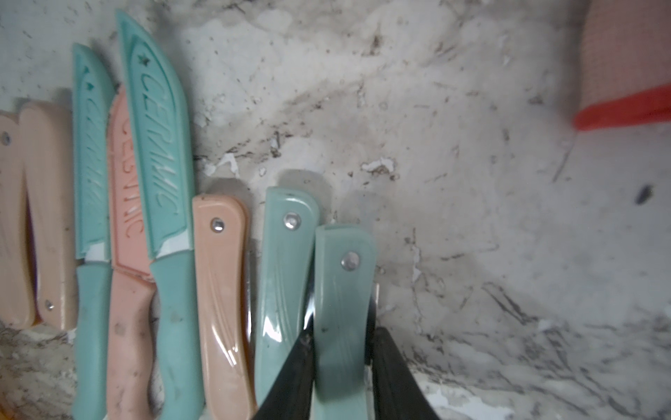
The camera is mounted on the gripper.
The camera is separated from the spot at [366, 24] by 0.08 m.
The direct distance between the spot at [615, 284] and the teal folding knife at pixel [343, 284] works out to 0.10 m.
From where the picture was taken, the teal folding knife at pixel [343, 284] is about 0.08 m away.
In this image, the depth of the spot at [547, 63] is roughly 0.08 m.
